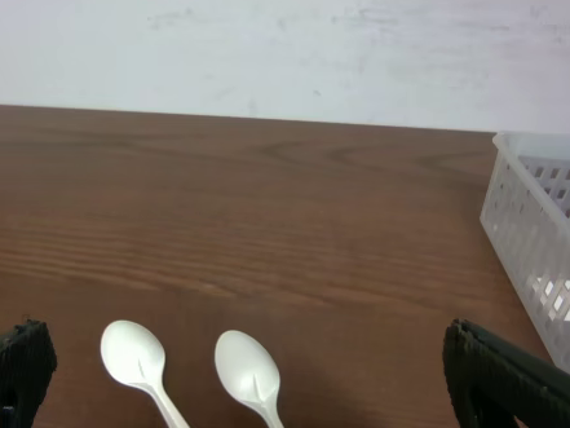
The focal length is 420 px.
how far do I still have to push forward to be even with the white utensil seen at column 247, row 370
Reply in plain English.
4.7 inches in the pointing direction.
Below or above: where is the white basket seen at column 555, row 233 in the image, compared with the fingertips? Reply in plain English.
The white basket seen at column 555, row 233 appears above the fingertips in the image.
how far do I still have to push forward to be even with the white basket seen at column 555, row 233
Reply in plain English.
6.4 inches in the pointing direction.
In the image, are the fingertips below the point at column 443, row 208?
Yes.
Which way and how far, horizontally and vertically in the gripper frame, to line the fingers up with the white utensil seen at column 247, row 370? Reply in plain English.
Go 0.1 inches right and 5.7 inches down.
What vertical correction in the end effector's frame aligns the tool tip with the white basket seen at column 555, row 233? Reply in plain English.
The gripper should go 2.7 inches down.
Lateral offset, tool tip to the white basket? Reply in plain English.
Something like 8.1 inches right.
